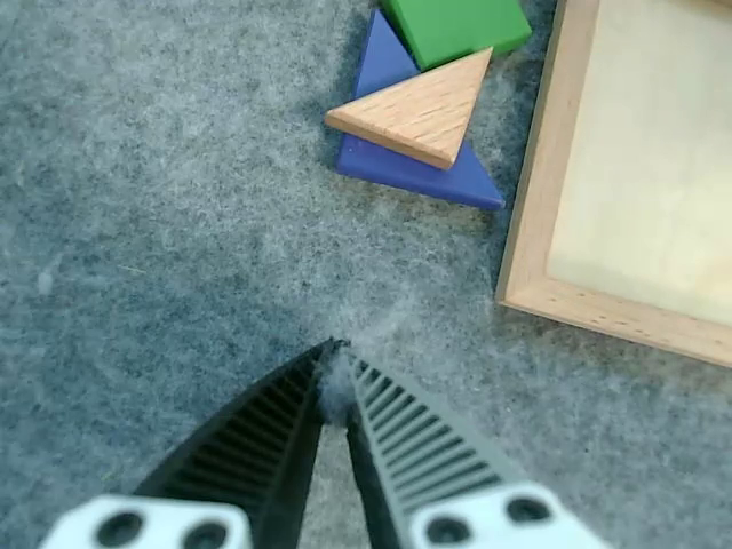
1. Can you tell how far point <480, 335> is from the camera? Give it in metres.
0.143
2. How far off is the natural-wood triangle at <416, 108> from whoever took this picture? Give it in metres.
0.132
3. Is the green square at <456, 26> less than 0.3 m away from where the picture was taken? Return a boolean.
True
